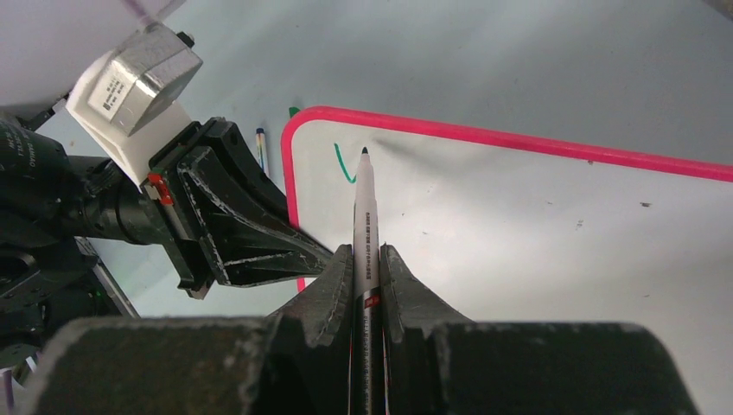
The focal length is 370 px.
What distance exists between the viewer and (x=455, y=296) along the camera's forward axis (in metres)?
0.252

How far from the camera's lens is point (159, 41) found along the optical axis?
177mm

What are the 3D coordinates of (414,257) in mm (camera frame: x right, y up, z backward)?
(29, -31, -239)

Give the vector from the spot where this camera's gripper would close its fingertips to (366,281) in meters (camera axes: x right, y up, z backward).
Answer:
(-0.001, -0.006, 0.029)

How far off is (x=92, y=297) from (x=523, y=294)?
44.7 centimetres

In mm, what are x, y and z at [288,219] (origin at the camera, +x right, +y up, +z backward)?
(-53, -7, -245)

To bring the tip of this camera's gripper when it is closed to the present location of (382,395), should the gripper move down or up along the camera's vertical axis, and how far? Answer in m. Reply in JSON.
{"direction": "down", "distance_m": 0.029}

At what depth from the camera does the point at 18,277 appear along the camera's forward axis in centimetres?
23.6

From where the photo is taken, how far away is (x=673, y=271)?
0.199 m

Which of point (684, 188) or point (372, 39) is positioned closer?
point (684, 188)

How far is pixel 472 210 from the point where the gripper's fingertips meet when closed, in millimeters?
82

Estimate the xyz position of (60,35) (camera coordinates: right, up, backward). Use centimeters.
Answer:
(-39.9, 22.5, -47.5)

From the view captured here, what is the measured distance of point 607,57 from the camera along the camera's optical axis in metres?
0.414

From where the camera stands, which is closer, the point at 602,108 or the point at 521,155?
the point at 521,155

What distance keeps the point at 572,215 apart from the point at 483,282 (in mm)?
70

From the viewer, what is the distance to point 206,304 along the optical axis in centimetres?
41.4

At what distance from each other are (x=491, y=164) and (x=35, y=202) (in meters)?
0.250

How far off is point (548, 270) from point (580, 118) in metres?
0.261

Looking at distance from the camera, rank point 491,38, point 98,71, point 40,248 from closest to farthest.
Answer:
point 98,71
point 40,248
point 491,38

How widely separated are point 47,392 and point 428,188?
186mm

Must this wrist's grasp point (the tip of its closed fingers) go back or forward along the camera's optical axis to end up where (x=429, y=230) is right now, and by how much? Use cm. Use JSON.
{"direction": "forward", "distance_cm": 7.3}

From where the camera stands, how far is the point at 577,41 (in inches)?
16.59

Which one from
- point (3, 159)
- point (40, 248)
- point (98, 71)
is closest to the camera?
point (98, 71)

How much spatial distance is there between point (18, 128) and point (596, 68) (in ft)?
1.668

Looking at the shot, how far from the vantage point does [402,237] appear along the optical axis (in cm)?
23.2

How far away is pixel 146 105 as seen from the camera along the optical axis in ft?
0.554

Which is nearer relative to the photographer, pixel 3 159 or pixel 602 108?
pixel 3 159
